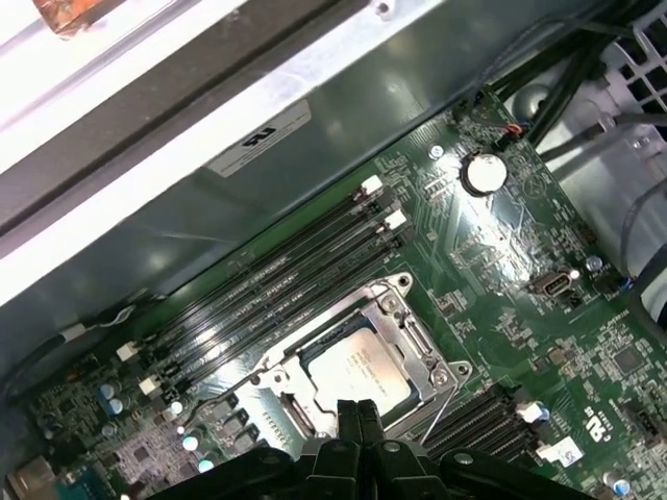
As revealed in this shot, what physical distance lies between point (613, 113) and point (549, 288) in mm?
113

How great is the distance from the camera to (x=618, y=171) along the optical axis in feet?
0.746

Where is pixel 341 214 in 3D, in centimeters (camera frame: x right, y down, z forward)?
(0.4, -2.1, 21.4)

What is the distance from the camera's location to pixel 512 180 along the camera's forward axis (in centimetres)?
21.6

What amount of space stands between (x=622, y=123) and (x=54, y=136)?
0.867 feet

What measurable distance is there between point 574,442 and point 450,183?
15.0cm

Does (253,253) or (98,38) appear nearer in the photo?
(253,253)

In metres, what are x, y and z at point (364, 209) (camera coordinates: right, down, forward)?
(0.016, -0.023, 0.214)

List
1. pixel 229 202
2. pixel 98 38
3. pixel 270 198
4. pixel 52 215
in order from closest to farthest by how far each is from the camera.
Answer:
pixel 52 215 < pixel 229 202 < pixel 270 198 < pixel 98 38

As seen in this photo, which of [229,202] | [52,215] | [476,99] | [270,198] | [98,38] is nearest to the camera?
[52,215]

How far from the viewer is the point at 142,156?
2.75 inches

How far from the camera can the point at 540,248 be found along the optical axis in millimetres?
215

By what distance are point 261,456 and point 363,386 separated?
0.390 feet

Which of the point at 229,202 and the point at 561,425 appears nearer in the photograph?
the point at 229,202

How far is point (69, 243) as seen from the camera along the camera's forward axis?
0.071 m

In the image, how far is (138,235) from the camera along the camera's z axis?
0.392 ft

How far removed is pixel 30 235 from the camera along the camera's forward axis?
0.070 m

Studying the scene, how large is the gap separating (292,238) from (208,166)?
0.115 metres

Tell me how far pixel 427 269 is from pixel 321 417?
9.4 centimetres

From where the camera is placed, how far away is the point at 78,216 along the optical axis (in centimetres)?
7.0

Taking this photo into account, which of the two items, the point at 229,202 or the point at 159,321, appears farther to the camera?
the point at 159,321

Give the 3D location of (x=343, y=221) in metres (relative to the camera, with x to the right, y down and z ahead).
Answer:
(0.005, -0.018, 0.216)

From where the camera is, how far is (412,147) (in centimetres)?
21.7
